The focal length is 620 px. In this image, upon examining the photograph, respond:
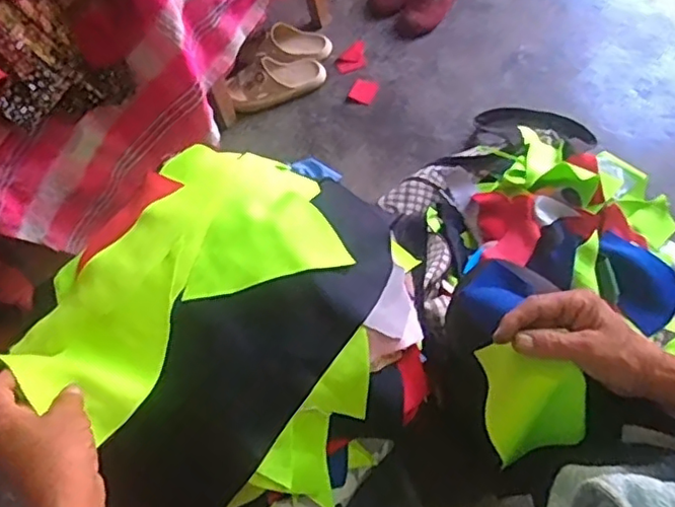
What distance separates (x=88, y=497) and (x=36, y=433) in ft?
0.186

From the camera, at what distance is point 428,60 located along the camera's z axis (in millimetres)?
1362

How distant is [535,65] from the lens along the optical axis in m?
1.286

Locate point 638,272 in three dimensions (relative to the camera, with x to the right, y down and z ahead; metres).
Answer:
(0.455, 0.026, 0.938)

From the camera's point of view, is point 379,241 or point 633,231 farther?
point 633,231

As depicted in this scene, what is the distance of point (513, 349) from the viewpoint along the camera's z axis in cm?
49.0

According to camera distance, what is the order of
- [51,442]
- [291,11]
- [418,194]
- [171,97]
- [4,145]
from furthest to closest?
[291,11] → [418,194] → [171,97] → [4,145] → [51,442]

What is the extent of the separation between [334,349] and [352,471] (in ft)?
0.379

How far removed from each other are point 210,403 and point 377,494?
1.383 ft

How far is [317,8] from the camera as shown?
1.411 m

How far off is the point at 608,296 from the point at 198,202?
25.79 inches

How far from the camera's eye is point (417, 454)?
2.906 ft

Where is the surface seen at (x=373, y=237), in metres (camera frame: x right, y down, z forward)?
(0.034, -0.016, 0.582)

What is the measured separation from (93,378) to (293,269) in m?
0.180

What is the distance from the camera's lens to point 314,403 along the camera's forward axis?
0.530 m

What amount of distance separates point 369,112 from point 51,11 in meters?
0.679

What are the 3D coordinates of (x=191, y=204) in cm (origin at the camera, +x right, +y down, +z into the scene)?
(-13.9, -4.8, 58.6)

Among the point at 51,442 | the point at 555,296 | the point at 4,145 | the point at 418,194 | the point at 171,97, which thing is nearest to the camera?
the point at 51,442

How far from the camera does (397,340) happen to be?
1.803ft

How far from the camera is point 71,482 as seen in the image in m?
0.398

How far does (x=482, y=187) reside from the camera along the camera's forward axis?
1080 mm

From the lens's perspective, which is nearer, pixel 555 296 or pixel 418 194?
pixel 555 296

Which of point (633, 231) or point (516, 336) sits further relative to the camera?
point (633, 231)
